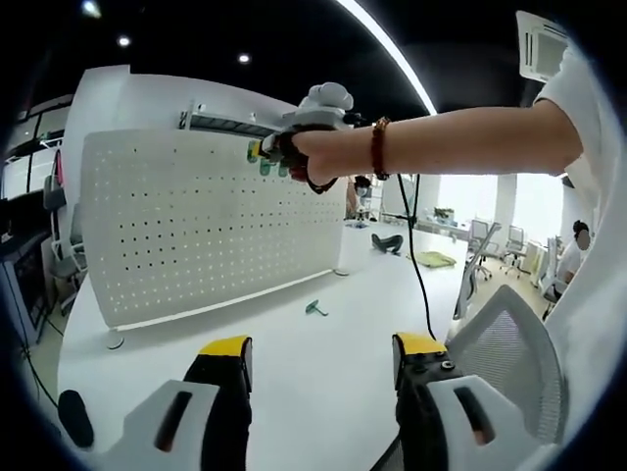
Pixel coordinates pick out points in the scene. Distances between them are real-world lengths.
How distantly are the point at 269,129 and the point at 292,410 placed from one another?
111.24 inches

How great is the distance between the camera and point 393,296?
0.557 m

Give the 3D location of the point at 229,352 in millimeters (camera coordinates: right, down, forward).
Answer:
(-44, 55, 84)

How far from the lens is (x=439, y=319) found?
0.435m

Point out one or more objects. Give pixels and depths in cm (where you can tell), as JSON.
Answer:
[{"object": "white counter", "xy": [323, 363], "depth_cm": 30.2}, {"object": "mesh office chair", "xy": [505, 348]}]

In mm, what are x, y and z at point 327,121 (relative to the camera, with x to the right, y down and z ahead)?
(12, -151, 232)

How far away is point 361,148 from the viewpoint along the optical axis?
0.593 ft

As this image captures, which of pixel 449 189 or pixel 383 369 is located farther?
pixel 449 189

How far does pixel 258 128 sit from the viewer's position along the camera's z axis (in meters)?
2.348

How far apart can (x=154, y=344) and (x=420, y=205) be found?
238.50 inches

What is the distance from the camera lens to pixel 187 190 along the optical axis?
319 millimetres

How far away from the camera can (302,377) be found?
268mm

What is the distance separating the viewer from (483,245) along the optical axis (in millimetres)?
885

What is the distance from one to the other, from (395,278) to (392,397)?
0.505 meters

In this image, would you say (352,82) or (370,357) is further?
(352,82)

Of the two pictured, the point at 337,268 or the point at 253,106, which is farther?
the point at 253,106

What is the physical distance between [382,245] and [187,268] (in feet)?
2.808

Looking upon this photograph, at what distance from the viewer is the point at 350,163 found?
7.69 inches
